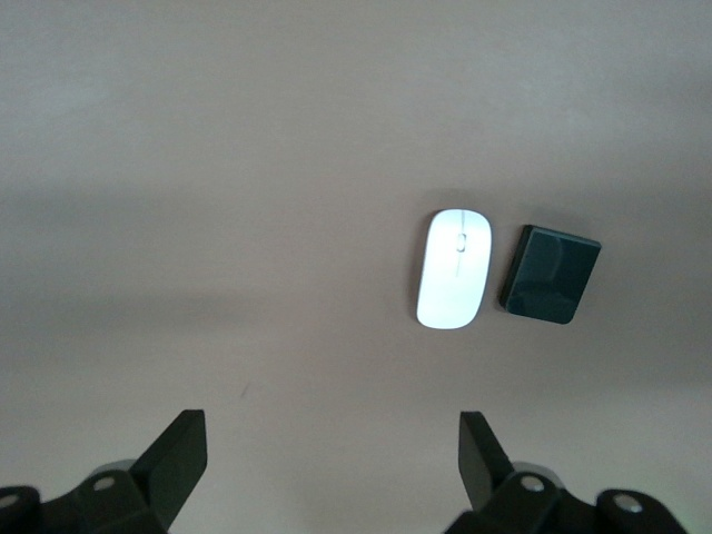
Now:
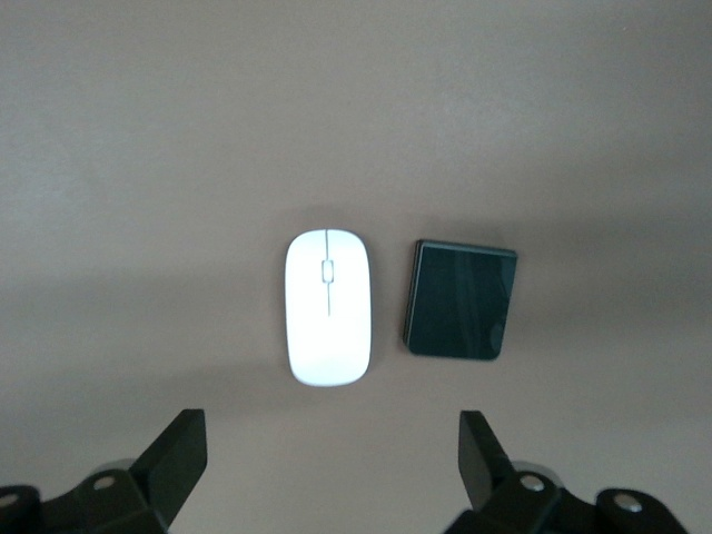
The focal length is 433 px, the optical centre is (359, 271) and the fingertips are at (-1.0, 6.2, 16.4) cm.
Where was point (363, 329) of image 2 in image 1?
[477, 290]
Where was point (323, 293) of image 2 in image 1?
[455, 258]
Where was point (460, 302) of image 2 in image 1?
[550, 277]
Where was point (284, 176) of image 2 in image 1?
[436, 162]
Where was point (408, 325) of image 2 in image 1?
[509, 290]
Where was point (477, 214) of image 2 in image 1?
[574, 209]
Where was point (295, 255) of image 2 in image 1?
[438, 226]
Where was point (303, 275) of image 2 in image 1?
[442, 243]
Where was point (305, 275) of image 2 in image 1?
[444, 243]
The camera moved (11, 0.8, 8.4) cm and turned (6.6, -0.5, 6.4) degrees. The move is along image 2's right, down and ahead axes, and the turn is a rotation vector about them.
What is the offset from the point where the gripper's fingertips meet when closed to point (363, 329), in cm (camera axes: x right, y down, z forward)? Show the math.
Match in image 1: (477, 290)
Lens distortion: small
Corrected for the turn = (477, 290) rotated by (-6.6, 0.5, -6.4) degrees = (486, 327)
Shift in x = 486 − 363 = 123 px
Pixels from centre = 486 − 359 = 127 px
Depth = (focal length × move right − pixels from centre × move ahead) ÷ shift = (433 × 11 − 127 × 8.4) ÷ 123 = (4763 − 1066.8) ÷ 123 = 3696.2 ÷ 123 = 30.1 cm
Right of the camera = (x − centre x) × depth ÷ focal length = (363 − 359) × 30.1 ÷ 433 = 0.3 cm
Down from the camera = (y − centre y) × depth ÷ focal length = (329 − 271) × 30.1 ÷ 433 = 4.0 cm
Offset = (right, down, depth) − fingertips = (0.3, 4.0, 30.1) − (-1.0, 6.2, 16.4) = (1.3, -2.2, 13.7) cm
Between the fingers? no
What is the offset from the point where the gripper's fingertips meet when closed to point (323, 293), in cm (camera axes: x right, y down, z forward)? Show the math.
Match in image 1: (455, 258)
Lens distortion: small
Corrected for the turn = (455, 258) rotated by (-6.6, 0.5, -6.4) degrees = (460, 297)
Shift in x = 460 − 323 = 137 px
Pixels from centre = 460 − 359 = 101 px
Depth = (focal length × move right − pixels from centre × move ahead) ÷ shift = (433 × 11 − 101 × 8.4) ÷ 137 = (4763 − 848.4) ÷ 137 = 3914.6 ÷ 137 = 28.6 cm
Right of the camera = (x − centre x) × depth ÷ focal length = (323 − 359) × 28.6 ÷ 433 = -2.4 cm
Down from the camera = (y − centre y) × depth ÷ focal length = (293 − 271) × 28.6 ÷ 433 = 1.5 cm
Offset = (right, down, depth) − fingertips = (-2.4, 1.5, 28.6) − (-1.0, 6.2, 16.4) = (-1.4, -4.7, 12.2) cm
Between the fingers? no
